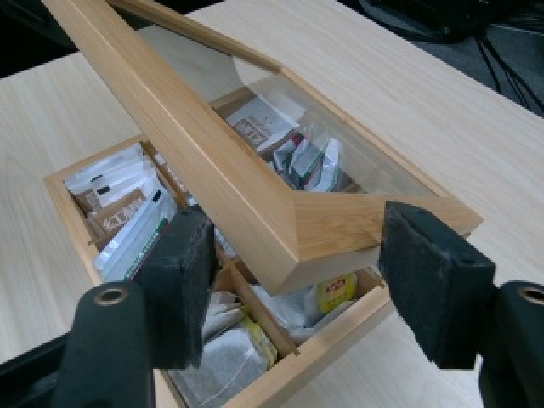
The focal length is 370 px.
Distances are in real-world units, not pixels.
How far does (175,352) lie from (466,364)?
59mm

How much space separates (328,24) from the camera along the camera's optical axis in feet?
1.85

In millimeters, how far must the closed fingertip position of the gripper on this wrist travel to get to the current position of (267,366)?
153

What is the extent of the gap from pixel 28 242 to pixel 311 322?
0.890 feet

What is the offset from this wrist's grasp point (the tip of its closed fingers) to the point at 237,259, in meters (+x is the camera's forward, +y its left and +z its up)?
(0.132, 0.030, -0.030)

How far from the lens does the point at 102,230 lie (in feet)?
0.95

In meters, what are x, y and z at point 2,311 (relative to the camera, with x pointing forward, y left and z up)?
(0.296, 0.221, -0.088)

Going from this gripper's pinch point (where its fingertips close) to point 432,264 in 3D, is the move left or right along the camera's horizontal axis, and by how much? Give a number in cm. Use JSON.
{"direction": "right", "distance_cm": 2.6}

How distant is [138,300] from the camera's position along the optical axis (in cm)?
6.5

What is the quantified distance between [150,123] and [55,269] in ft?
0.86

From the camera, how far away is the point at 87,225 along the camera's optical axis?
0.907 ft

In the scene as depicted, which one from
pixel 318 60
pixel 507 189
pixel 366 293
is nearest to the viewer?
pixel 366 293

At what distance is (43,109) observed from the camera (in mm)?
442

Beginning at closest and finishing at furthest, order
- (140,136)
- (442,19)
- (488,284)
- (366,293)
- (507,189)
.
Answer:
(488,284)
(366,293)
(140,136)
(507,189)
(442,19)

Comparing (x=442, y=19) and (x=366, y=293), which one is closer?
(x=366, y=293)

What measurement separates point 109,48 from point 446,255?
0.14 meters

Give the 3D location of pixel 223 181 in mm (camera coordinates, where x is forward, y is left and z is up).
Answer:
(93, 12, 6)

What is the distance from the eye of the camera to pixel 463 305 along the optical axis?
71 millimetres

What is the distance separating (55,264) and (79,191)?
0.08 meters

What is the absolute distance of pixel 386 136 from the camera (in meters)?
0.42

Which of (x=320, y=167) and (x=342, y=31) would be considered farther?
(x=342, y=31)

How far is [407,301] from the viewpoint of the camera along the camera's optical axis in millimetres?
87

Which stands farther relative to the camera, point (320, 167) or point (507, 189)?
point (507, 189)

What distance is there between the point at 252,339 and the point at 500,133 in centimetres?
37.4

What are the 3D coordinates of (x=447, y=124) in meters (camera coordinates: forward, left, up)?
(0.434, -0.206, 0.093)

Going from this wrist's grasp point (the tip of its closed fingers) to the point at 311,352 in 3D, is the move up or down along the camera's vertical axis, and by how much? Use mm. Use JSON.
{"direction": "down", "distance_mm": 78}

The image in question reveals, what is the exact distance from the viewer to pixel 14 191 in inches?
14.53
